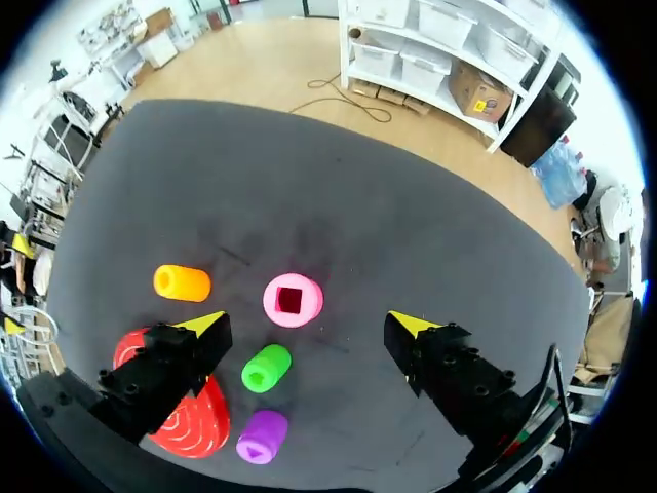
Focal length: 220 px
> Depth estimate for the spot at (341,344), please.
168 mm
> Guess how far the spot at (453,338) is from the lens.
66 mm
> Where along the depth axis is the spot at (420,101), counting from the camera?
1032 mm
> Tell me the distance from the viewpoint to the spot at (451,133).
1030 mm
> Answer this for the image: the spot at (352,362) closer to the camera than the spot at (412,117)?
yes
> camera to the spot at (387,146) distance pls
215 mm
